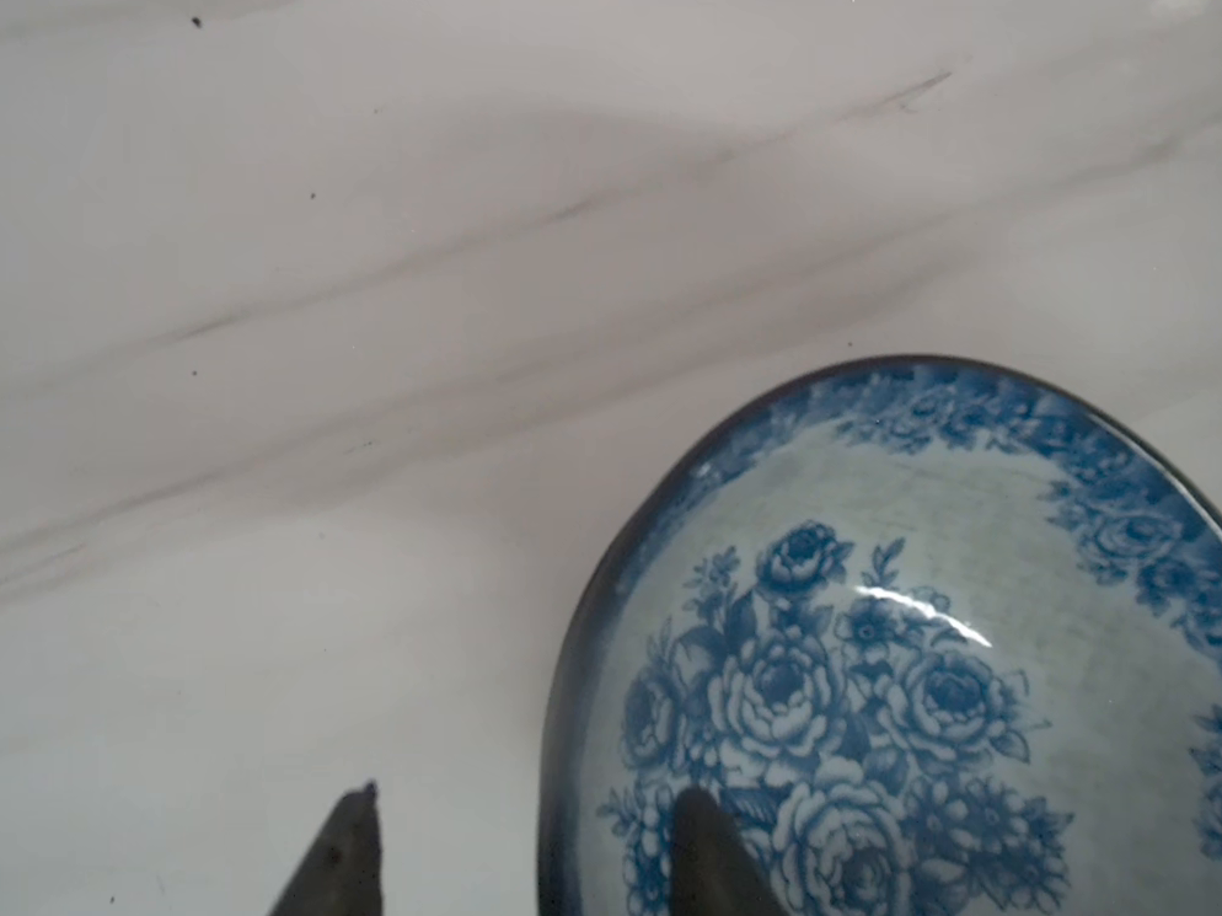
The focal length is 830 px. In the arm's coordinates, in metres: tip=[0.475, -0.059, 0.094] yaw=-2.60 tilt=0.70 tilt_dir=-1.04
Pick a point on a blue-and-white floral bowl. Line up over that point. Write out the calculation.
Blue-and-white floral bowl: at (928, 627)
Where the gripper would land: (529, 807)
Gap right in the picture ≈ 0.070 m
Gap up in the picture ≈ 0.020 m
Picture right, in the arm's axes = (cos(yaw), sin(yaw)) = (cos(-2.60), sin(-2.60)) = (-0.857, -0.516)
Picture up, in the arm's axes = (-sin(yaw), cos(yaw)) = (0.516, -0.857)
Move = gap right × picture right + gap up × picture up = 0.070 × (-0.857, -0.516) + 0.020 × (0.516, -0.857) = (-0.050, -0.053) m
Target = tip + move = (0.475, -0.059) + (-0.050, -0.053) = (0.425, -0.112) m
Length of the move = √((-0.050)² + (-0.053)²) = 0.073 m
Lined up before moving (within 0.02 m)? 0.073 ≥ 0.02, so no
